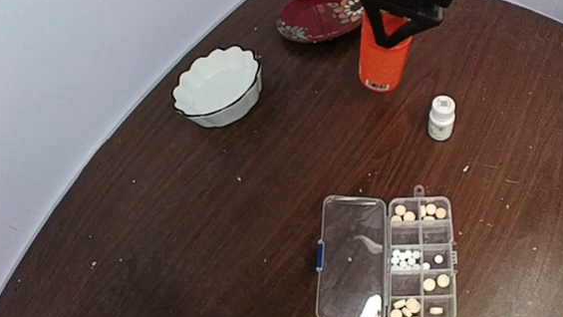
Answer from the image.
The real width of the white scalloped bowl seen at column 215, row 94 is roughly 13.2cm.
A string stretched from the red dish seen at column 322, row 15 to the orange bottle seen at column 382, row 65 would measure 24.7cm.
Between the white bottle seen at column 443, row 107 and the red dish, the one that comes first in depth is the white bottle.
